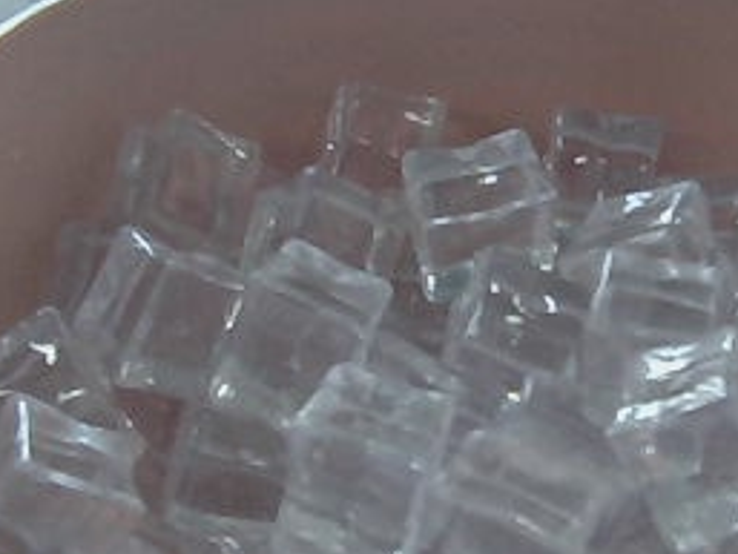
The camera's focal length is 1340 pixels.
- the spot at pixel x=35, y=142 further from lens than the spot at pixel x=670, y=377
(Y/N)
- Y
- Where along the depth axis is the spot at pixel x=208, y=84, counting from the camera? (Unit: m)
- The camera is 0.259 m from the spot at pixel x=208, y=84.
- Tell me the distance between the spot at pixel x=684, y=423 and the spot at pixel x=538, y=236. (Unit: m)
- Around 0.054 m.
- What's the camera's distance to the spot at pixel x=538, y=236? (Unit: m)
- Looks like 0.230 m.
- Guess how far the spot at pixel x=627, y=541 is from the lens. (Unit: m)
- Looks like 0.183 m.
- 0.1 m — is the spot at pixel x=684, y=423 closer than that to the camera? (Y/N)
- N
